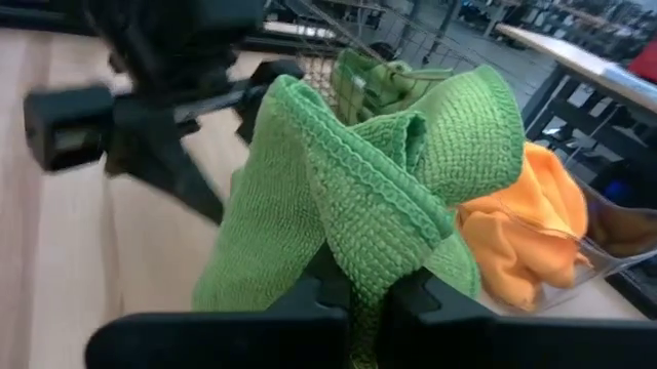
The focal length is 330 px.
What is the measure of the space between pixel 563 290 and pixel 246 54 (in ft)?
1.918

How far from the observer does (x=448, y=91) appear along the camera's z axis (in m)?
0.103

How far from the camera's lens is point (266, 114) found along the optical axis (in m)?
0.109

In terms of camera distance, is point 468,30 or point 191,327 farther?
point 468,30

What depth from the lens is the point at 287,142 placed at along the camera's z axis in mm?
104

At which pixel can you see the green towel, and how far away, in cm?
[375,260], 7.6 cm

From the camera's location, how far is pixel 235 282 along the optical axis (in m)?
0.120

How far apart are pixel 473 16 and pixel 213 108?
5156 mm

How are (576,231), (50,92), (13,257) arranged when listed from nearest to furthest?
(50,92), (13,257), (576,231)

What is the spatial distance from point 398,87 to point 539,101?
2.184 m

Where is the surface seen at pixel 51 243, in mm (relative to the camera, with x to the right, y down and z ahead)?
(-203, 42, 241)

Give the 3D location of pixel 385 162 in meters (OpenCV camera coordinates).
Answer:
(0.014, -0.006, 0.083)

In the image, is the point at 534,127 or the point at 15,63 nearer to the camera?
the point at 15,63

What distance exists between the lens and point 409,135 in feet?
0.316

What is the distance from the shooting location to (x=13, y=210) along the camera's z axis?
0.251 meters

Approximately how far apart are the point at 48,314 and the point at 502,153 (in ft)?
0.881

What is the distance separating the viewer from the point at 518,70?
378.2 centimetres

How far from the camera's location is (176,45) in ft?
0.611
